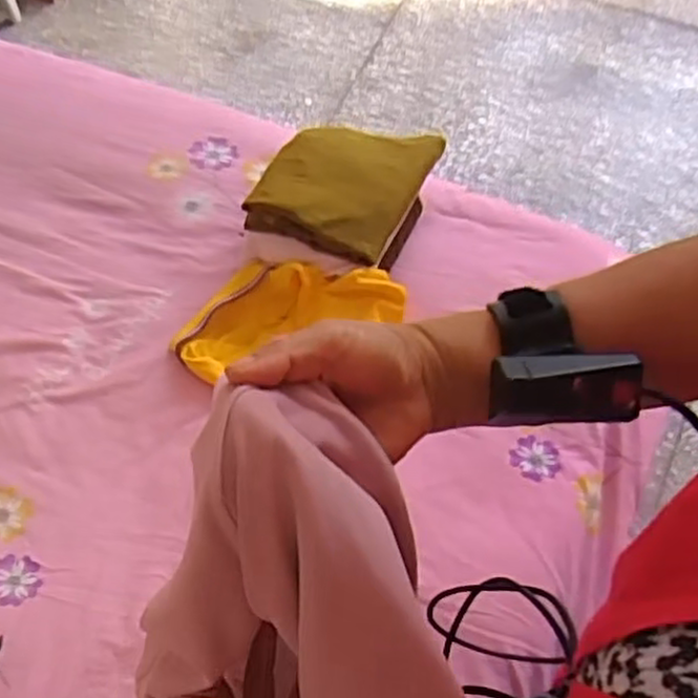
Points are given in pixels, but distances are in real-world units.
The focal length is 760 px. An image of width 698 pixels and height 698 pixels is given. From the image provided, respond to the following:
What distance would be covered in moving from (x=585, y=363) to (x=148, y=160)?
34.94 inches

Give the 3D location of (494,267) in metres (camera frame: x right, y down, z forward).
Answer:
(0.181, -0.094, 1.041)

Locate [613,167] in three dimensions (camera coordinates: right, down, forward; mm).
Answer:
(565, -373, 1837)

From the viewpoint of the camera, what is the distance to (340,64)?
6.592 ft

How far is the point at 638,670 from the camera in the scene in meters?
0.30

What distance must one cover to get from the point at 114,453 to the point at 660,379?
653mm

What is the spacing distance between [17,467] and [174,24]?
4.924 ft

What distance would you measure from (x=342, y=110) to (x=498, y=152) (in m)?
0.38

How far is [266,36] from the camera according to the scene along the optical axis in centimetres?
204.2

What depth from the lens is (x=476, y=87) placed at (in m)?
1.97

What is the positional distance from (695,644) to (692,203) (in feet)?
5.41

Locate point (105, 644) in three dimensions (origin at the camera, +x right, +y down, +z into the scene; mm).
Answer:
(-268, 326, 770)

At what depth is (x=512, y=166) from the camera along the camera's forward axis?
184.2 centimetres

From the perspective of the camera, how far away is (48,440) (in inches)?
35.05

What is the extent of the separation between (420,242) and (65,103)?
0.57 m

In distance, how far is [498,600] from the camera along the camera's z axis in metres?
0.81

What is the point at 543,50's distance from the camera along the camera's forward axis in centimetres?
200.9

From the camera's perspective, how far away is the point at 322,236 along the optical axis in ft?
3.16
